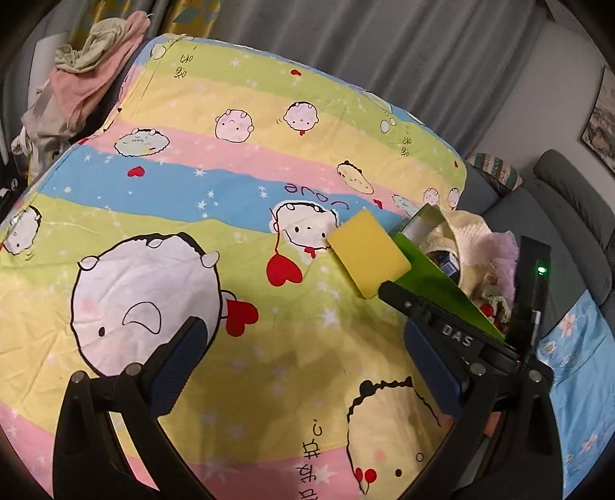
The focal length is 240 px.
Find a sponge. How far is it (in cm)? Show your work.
Pixel: (364, 247)
Edges: (346, 268), (389, 237)
Apparent span = √((389 − 346)² + (268 − 237)²) = 53 px
Actual span ≈ 6.1 cm
Depth = focal length × actual span ÷ apparent span = 240 × 6.1 ÷ 53 = 27.6 cm
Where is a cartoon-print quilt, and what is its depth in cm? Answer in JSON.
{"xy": [203, 202], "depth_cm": 26.3}
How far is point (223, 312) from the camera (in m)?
0.189
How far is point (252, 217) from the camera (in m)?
0.280
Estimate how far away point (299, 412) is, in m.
0.153
